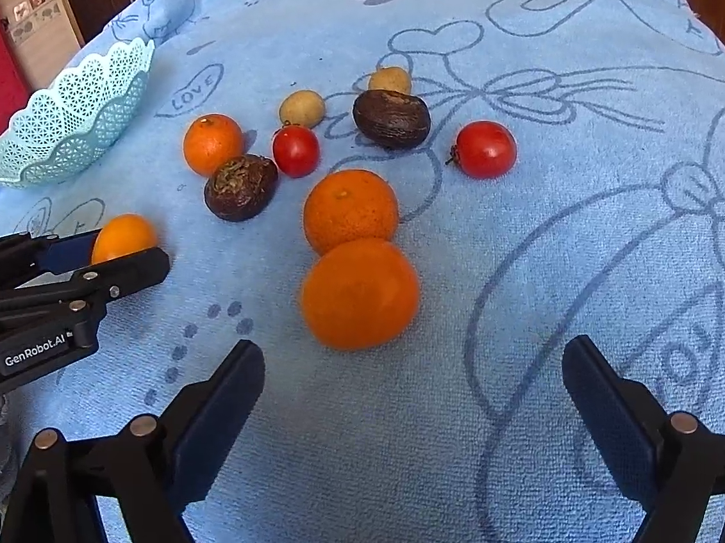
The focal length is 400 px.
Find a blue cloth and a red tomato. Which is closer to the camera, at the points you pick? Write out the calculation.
Blue cloth: at (422, 486), depth ≈ 10.4 cm
Red tomato: at (486, 148), depth ≈ 17.2 cm
Comparison: 10.4 < 17.2
Closer to the camera: blue cloth
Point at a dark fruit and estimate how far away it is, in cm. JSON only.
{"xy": [240, 189], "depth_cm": 17.9}
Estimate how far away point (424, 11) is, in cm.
32.7
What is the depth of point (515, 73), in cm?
24.4
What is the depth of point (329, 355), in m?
0.14
